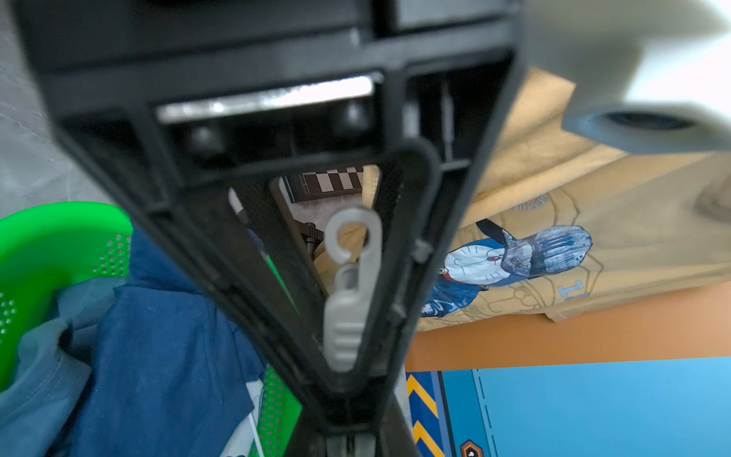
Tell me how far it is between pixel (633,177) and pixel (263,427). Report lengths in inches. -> My estimate is 15.1 inches.
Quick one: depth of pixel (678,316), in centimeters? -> Around 41.5 centimeters.
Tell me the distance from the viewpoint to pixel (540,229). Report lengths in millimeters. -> 280 millimeters, roughly.
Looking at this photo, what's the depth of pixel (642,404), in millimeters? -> I'd say 418 millimeters.
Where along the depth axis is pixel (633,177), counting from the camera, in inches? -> About 8.7 inches.
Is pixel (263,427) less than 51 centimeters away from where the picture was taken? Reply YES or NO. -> YES
